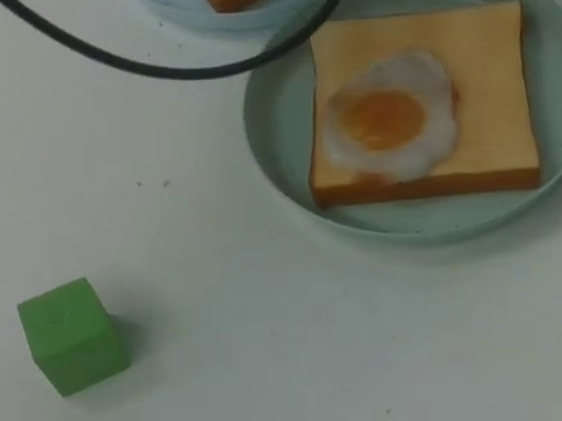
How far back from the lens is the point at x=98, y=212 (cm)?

61.6 centimeters

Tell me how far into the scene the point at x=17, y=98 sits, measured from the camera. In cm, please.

67.8 centimeters

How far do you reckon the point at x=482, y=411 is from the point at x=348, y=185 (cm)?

13.4 centimeters

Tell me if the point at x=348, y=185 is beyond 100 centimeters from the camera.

no

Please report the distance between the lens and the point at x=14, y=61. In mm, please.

697 millimeters

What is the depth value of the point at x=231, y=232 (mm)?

591 millimeters

